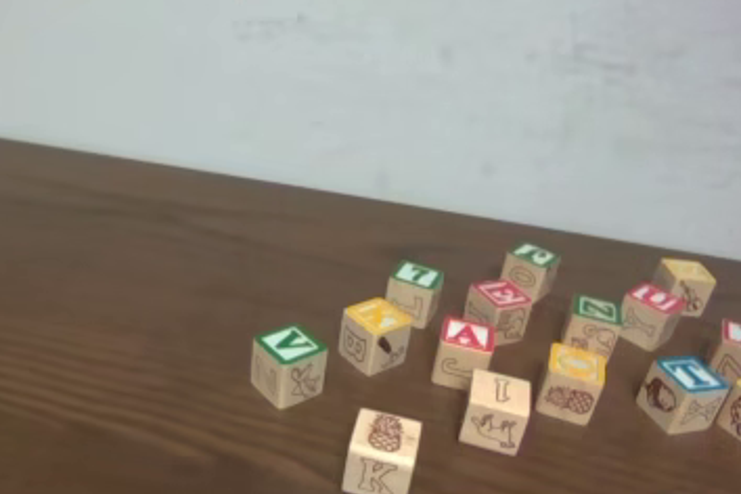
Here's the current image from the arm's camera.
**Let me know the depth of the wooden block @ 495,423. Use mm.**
Roughly 345 mm.

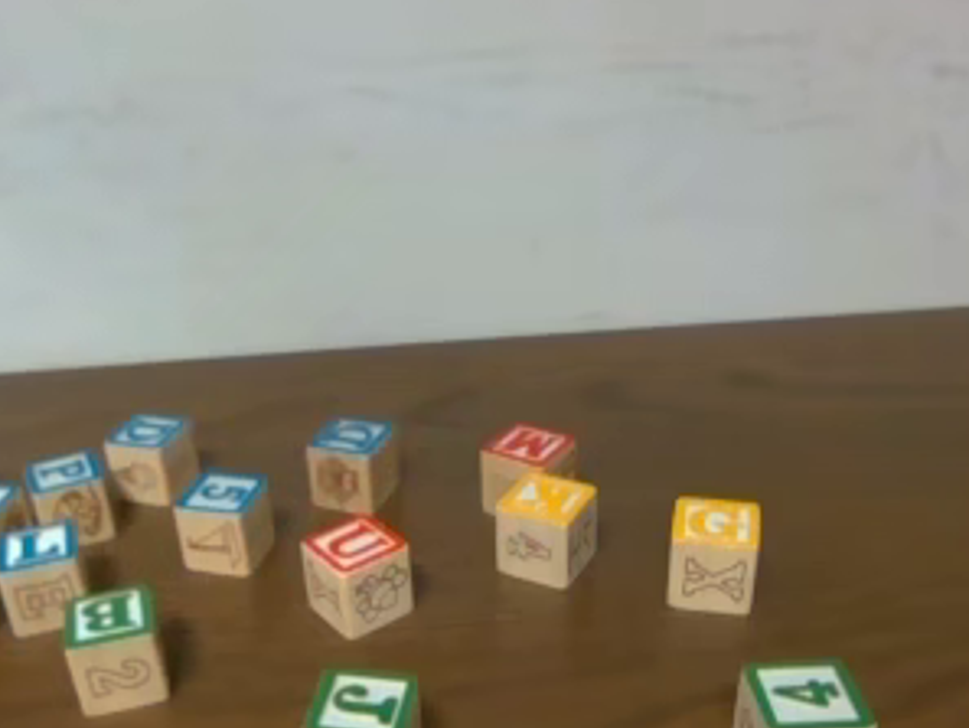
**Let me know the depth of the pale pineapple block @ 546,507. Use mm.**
Roughly 402 mm.

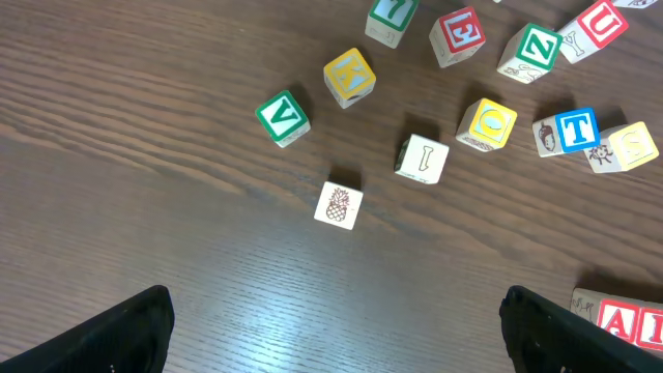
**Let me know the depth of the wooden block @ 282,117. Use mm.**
Roughly 253 mm.

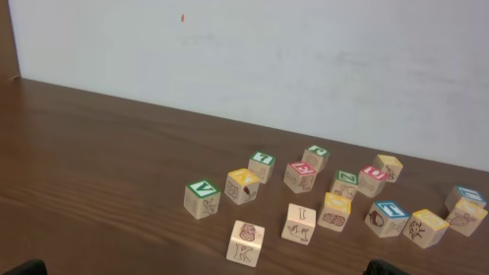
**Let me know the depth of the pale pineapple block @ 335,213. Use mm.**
Roughly 367 mm.

